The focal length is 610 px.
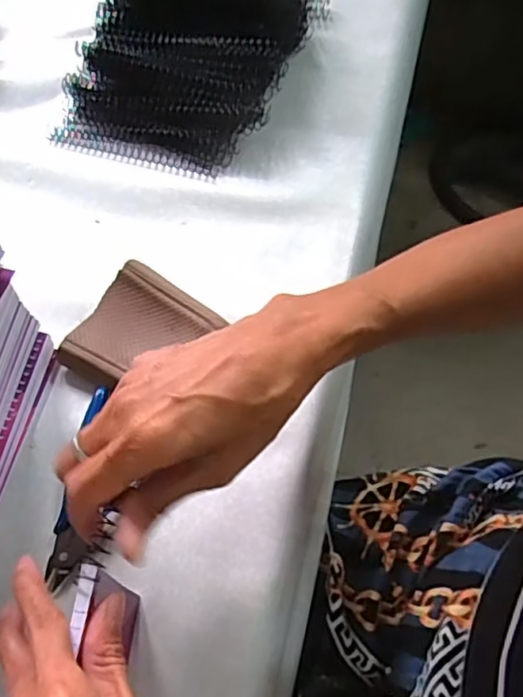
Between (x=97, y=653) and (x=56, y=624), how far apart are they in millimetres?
21

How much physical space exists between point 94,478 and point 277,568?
0.453ft

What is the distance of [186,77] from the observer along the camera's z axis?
0.492 meters

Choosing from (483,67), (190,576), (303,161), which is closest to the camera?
(190,576)

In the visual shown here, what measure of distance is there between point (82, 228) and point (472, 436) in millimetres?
1052

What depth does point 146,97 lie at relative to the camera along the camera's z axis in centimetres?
49.8

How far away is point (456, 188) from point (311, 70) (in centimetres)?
120.4

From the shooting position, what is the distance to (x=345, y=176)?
1.615 ft

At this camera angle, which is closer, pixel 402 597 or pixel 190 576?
pixel 190 576

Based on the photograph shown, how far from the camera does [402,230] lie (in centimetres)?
156.3

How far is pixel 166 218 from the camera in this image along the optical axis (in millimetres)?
470

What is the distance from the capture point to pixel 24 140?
50.2cm

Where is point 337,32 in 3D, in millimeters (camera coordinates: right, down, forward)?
(68, -298, 591)

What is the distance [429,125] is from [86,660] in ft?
5.350

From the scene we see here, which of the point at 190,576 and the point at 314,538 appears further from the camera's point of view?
the point at 314,538

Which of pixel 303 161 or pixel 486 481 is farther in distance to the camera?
pixel 303 161

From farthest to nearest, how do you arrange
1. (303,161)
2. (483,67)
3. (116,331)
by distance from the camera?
1. (483,67)
2. (303,161)
3. (116,331)

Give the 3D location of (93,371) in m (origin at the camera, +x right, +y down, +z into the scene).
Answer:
(-0.110, 0.014, 0.388)

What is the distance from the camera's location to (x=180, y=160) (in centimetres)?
49.3

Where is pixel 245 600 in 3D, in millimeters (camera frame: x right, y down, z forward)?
(-10, 137, 334)

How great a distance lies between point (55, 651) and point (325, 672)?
0.255 meters

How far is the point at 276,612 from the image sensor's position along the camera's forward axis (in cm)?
33.5

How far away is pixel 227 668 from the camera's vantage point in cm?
31.6
